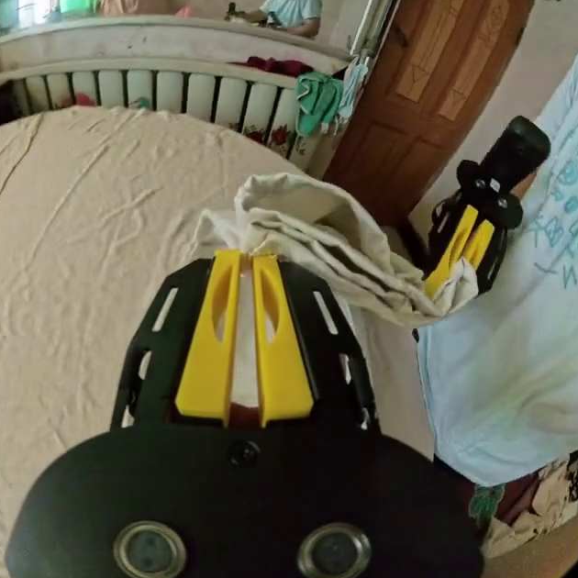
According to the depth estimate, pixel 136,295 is 31.2 cm from the camera.
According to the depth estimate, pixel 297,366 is 7.7 cm from the camera.
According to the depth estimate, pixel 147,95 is 76.1 cm from the camera.
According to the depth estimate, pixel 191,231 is 39.4 cm from the camera.
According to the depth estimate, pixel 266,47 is 68.9 cm from the camera.
